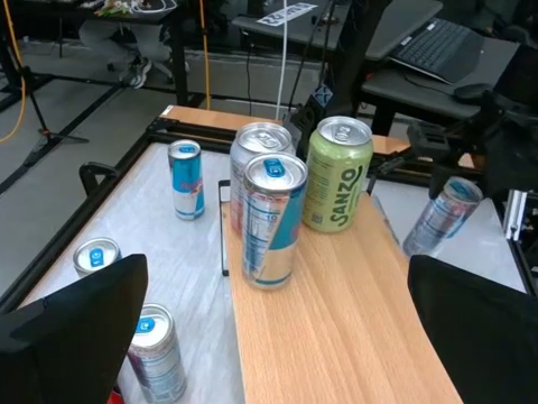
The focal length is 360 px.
Q: From the camera's view, which side of the green can seen at column 342, row 141 faces away from the silver can seen at column 155, row 357, right or left, so a sideways reach there won't hit the silver can seen at column 155, row 357?
A: right
Q: Zoomed in at the top of this image and scrolling down, which of the silver can seen at column 155, row 357 or the green can seen at column 342, row 141 comes into view first?
A: the green can
Q: Suppose the picture is rotated 360 degrees. Which side of the gripper would the silver can seen at column 155, row 357 then be on, left or right?
A: left
